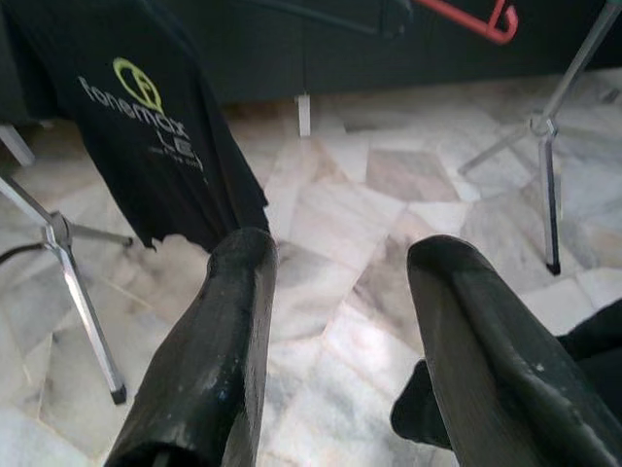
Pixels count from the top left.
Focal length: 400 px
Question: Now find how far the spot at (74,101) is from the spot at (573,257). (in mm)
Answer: 1175

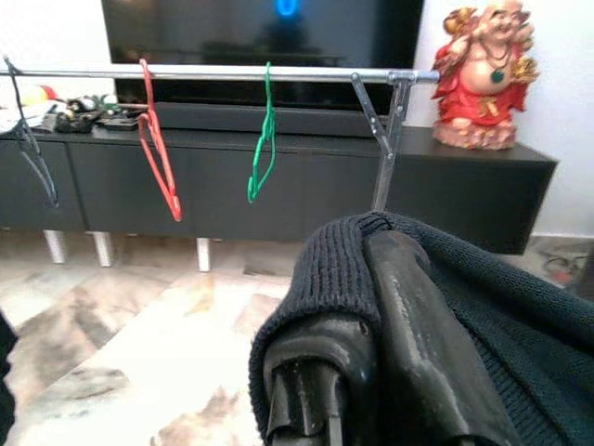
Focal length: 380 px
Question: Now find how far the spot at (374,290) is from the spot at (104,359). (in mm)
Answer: 1219

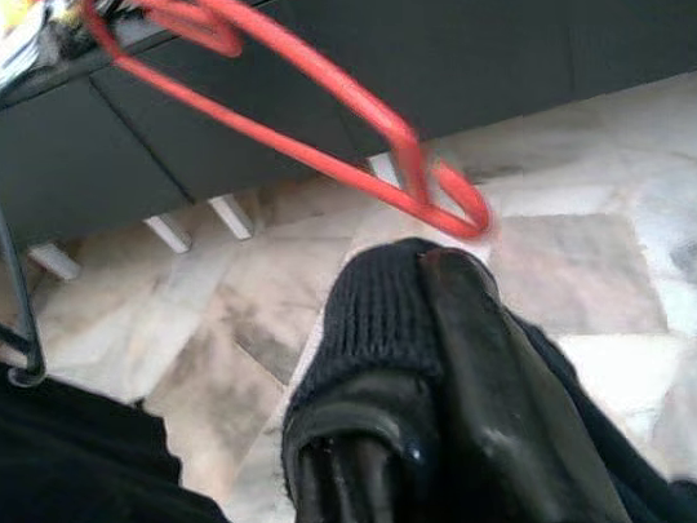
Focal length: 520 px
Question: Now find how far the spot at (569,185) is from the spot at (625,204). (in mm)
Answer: 110

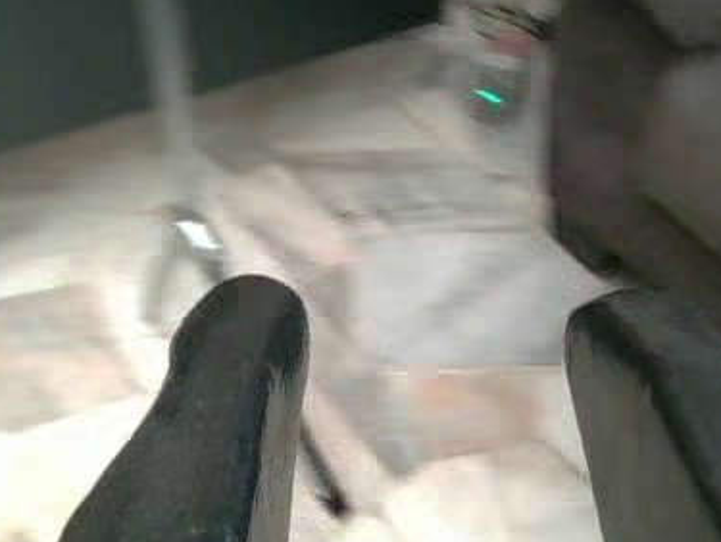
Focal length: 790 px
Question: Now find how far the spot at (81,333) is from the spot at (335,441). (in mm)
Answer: 411

